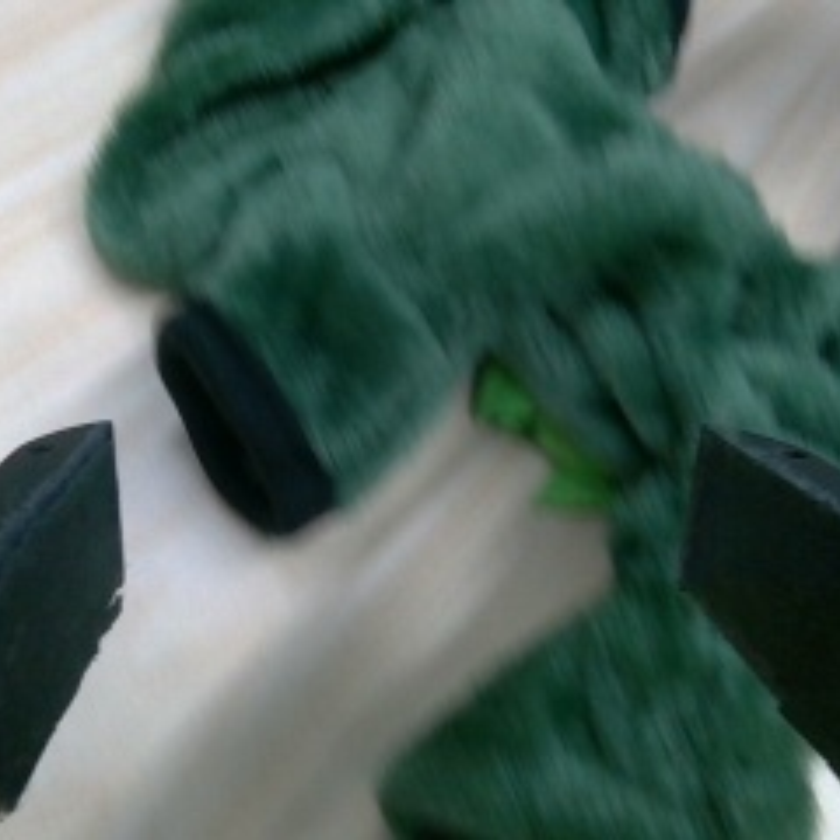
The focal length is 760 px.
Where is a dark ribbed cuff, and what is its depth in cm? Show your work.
Pixel: (271, 481)
Edges: (178, 315), (299, 528)
Span in pixels = sqrt((299 - 178)^2 + (528 - 315)^2) = 245 px
Actual span ≈ 4.7 cm
Distance = focal length * actual span / span in pixels = 760 * 4.7 / 245 = 14.6 cm
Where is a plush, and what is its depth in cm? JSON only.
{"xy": [414, 208], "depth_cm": 16.0}
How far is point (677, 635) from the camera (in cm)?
12.7
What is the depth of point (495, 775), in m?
0.109
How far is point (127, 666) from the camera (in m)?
0.146
